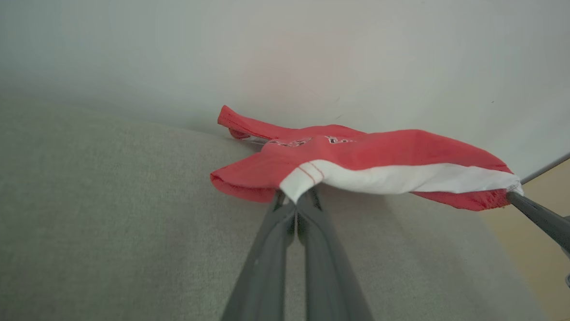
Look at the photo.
From the viewpoint of this photo, the spot at x=386, y=268 is 247 millimeters away.
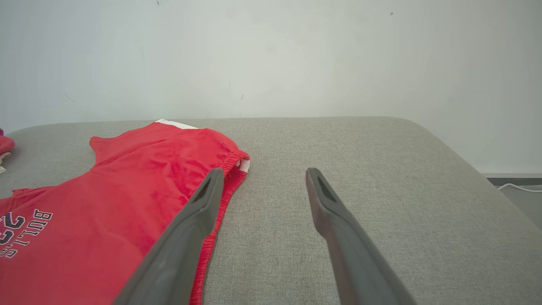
From the viewpoint of this photo, the shorts near x=127, y=199 is 240 millimeters away.
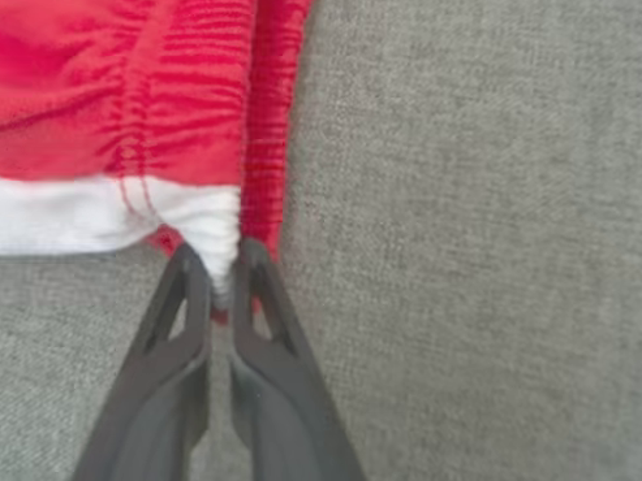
From the viewpoint of this photo, the spot at x=14, y=317 is 117 millimeters away.
